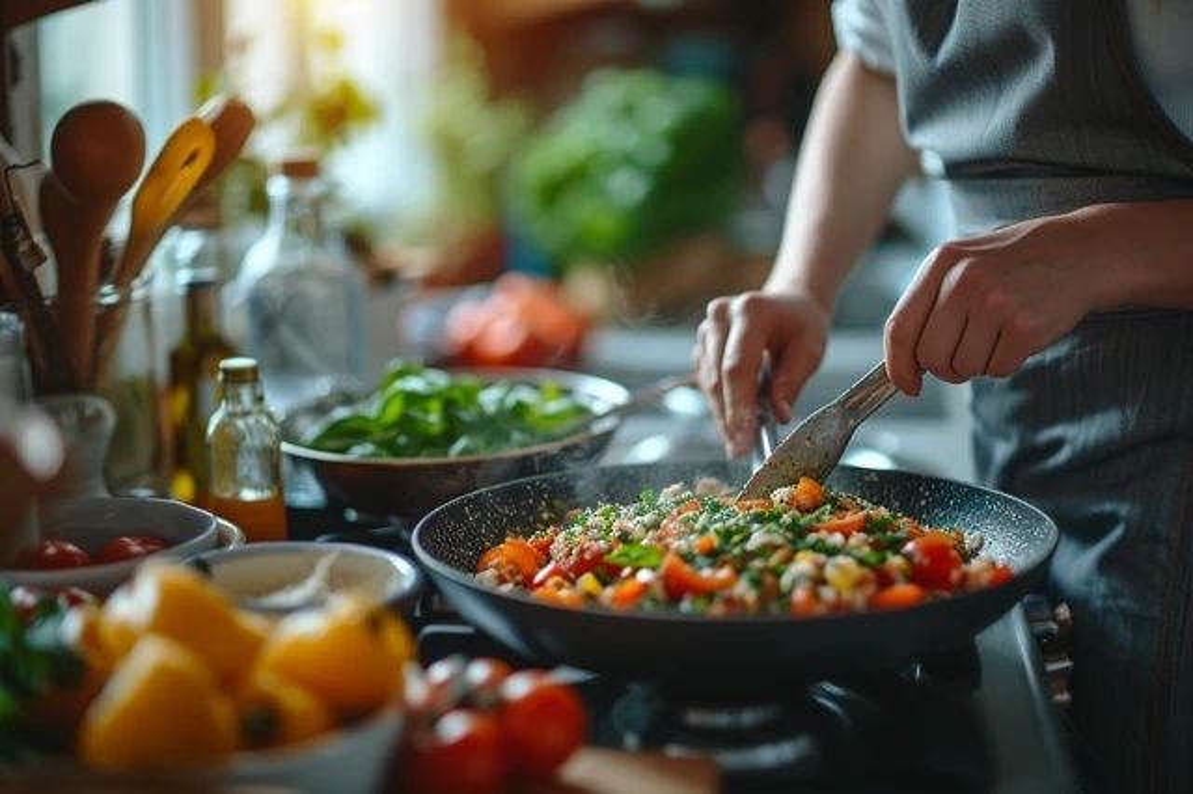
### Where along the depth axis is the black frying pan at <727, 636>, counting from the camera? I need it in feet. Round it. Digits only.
4

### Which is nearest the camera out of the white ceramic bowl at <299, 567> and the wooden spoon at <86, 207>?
white ceramic bowl

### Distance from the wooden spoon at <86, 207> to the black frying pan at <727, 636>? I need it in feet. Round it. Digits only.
2

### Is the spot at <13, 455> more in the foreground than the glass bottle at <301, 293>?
Yes

